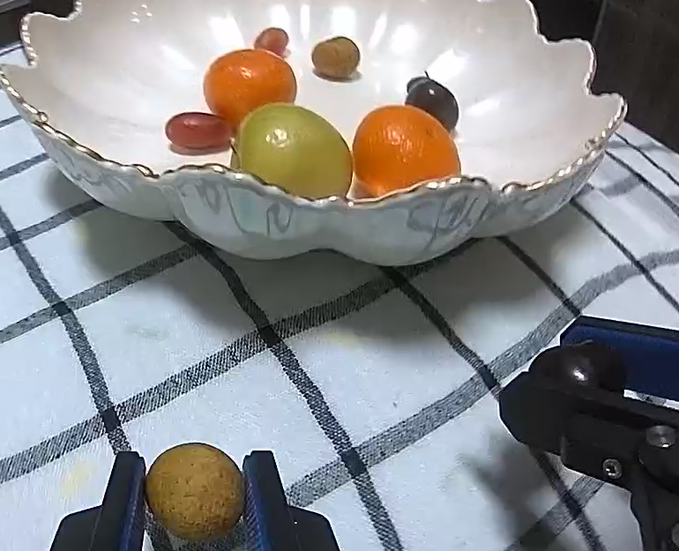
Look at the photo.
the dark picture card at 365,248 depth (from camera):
can't see any dark picture card
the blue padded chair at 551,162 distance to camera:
not in frame
